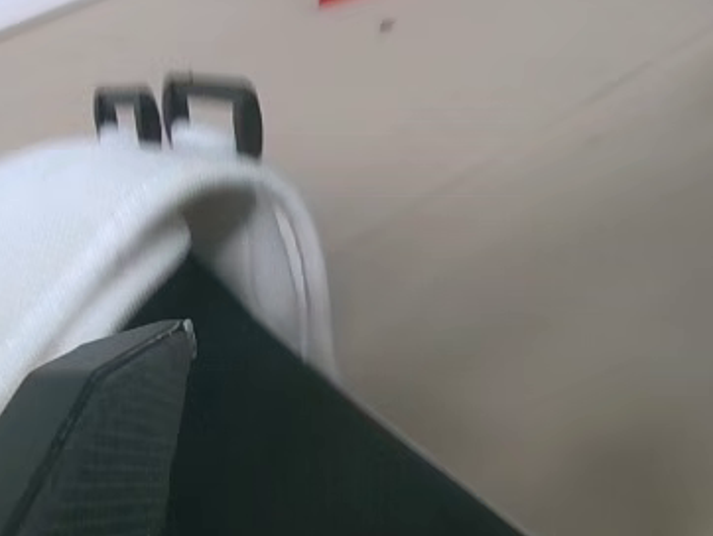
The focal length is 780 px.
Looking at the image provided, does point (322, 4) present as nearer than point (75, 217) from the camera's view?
No

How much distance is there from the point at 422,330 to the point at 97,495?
131mm

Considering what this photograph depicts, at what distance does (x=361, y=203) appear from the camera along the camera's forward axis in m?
0.242

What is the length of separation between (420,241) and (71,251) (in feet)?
0.356

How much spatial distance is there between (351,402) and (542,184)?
0.400 ft

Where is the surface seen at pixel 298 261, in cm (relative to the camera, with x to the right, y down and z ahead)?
(-1.2, -0.2, 16.7)

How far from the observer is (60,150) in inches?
6.95

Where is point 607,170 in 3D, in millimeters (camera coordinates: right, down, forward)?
(77, -30, 235)

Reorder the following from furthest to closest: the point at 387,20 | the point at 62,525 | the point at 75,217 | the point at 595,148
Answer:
the point at 387,20 > the point at 595,148 > the point at 75,217 > the point at 62,525

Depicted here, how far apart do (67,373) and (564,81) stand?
0.797 feet

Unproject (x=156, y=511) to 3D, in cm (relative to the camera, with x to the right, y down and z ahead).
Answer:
(-2.2, 2.7, 8.7)

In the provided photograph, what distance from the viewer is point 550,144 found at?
251mm

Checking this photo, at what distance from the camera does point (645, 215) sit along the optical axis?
0.215 m

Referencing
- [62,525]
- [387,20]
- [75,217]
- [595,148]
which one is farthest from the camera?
[387,20]

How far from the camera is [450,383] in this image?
17.9cm

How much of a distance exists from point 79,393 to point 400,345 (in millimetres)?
125

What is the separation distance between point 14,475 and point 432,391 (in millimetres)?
124

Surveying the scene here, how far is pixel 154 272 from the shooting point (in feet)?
0.467

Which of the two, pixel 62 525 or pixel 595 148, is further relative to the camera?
pixel 595 148

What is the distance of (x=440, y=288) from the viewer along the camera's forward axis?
0.676ft

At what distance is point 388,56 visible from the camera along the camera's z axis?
322 mm

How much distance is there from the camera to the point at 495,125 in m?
0.266
